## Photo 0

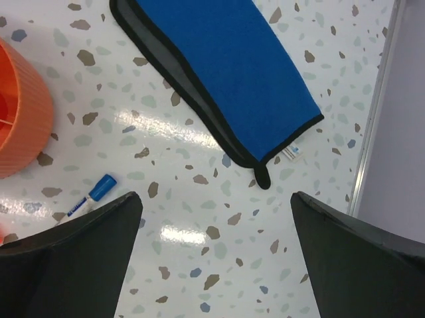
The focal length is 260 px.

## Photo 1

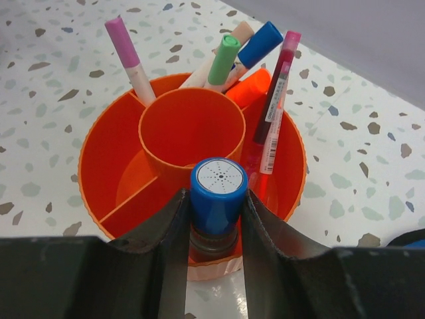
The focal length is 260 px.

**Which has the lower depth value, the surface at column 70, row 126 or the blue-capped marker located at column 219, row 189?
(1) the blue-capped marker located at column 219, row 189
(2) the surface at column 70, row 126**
(1)

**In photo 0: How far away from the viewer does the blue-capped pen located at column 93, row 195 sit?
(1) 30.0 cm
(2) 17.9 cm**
(1)

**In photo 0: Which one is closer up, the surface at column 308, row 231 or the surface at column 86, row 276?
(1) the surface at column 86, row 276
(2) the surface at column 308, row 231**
(1)

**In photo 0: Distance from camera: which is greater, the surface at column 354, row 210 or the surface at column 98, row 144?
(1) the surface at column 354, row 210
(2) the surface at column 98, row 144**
(1)

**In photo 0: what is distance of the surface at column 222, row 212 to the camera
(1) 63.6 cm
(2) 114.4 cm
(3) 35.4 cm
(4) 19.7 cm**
(3)

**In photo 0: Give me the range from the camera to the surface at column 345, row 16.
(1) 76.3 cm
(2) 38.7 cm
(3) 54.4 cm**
(2)

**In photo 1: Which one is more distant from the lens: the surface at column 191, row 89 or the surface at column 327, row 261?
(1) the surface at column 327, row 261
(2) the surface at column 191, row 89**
(2)

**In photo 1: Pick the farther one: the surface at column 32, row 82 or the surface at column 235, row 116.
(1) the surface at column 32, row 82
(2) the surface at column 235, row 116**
(1)

